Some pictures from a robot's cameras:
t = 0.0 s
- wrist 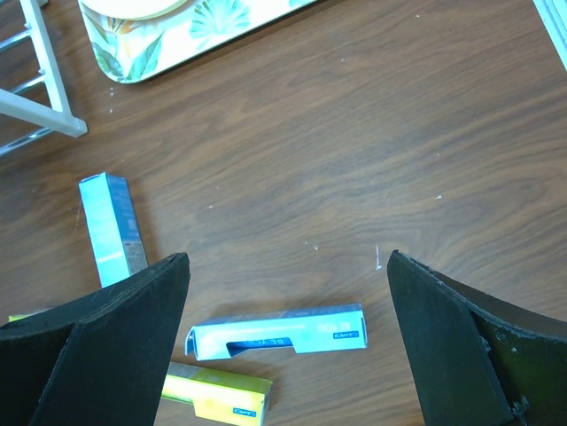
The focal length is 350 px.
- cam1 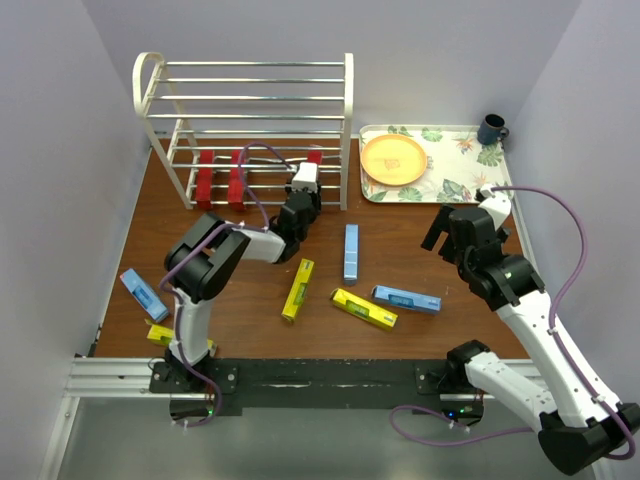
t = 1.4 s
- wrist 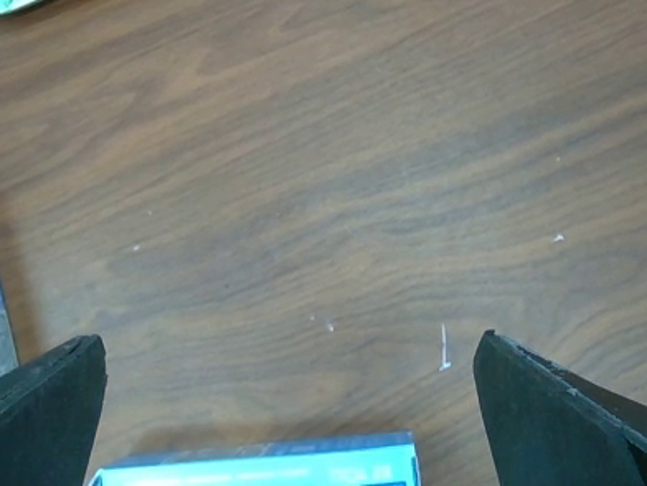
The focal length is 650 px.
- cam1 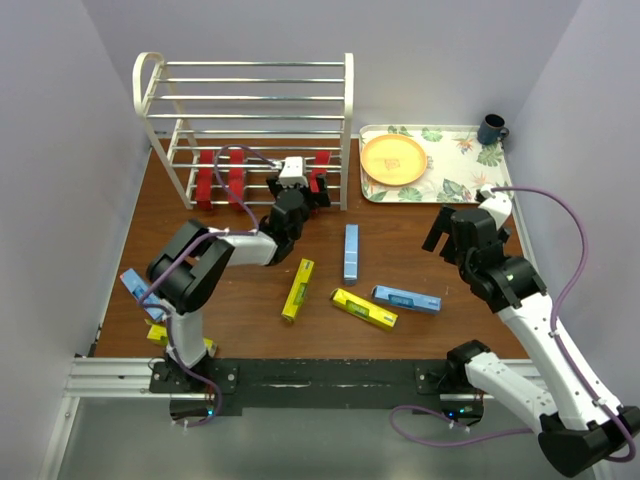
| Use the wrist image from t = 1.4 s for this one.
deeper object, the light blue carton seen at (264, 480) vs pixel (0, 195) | Pixel (0, 195). |
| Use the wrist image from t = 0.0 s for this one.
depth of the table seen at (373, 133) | 34.8 cm. |
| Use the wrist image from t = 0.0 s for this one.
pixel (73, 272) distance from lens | 39.4 cm. |
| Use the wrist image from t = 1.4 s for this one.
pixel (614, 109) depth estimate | 34.9 cm. |
